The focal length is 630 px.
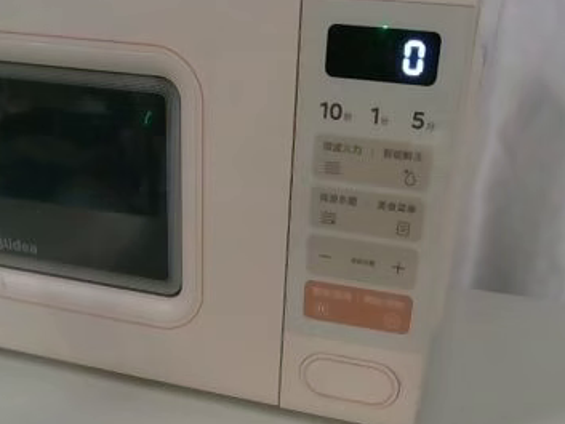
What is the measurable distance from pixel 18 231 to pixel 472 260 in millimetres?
458

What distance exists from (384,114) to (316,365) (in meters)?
0.145

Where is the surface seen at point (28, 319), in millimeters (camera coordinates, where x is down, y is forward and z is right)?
(69, 405, -162)

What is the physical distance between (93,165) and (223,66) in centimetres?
10.0

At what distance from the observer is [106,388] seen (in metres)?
0.400

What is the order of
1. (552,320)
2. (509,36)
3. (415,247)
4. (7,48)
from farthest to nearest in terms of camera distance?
(509,36) > (552,320) > (7,48) > (415,247)

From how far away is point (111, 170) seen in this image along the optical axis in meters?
0.363

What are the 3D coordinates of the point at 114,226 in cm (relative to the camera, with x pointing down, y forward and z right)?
(0.9, 37.4, -9.8)

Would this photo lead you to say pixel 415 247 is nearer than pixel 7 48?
Yes

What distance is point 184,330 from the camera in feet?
1.224

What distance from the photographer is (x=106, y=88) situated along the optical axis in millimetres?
347

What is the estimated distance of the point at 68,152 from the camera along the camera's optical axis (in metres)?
0.368

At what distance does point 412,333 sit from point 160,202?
15.7 cm

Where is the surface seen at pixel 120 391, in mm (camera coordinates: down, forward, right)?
(115, 399, -103)

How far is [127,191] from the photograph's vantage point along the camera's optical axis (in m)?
0.364

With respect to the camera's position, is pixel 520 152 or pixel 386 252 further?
pixel 520 152

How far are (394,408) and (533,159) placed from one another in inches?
14.55

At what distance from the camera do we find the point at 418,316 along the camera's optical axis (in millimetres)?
328

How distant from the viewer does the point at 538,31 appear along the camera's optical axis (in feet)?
1.942

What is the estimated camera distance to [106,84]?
1.135 ft

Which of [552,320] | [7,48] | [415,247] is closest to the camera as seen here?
[415,247]

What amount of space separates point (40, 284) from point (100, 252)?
48 millimetres

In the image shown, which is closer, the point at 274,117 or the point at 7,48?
the point at 274,117
